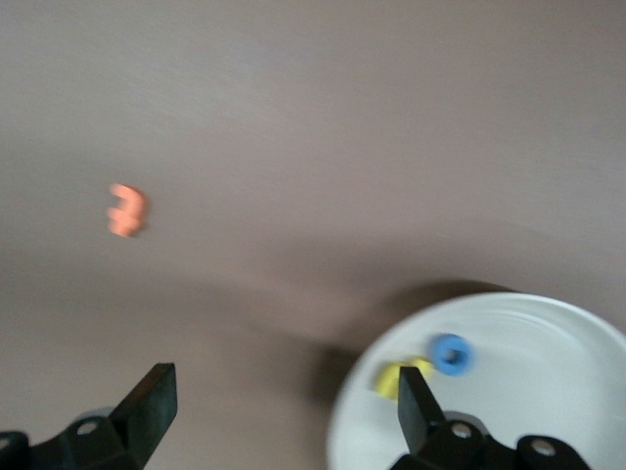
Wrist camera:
Depth-wise, of the surface at column 284, row 15 and the surface at column 272, row 380, the nearer is the surface at column 284, row 15.
The Euclidean distance from the surface at column 236, row 207 to the beige plate at column 548, row 411 measures twenty-four centimetres.
The camera's distance to the beige plate at column 548, row 411 comes out to twenty-four centimetres.
From the look of it, the surface at column 258, row 369 is twenty-five centimetres from the camera.
The range from the camera to the surface at column 562, row 118 is twenty-two centimetres.
Along the camera's viewing axis, the surface at column 236, row 207 is twenty-four centimetres out.
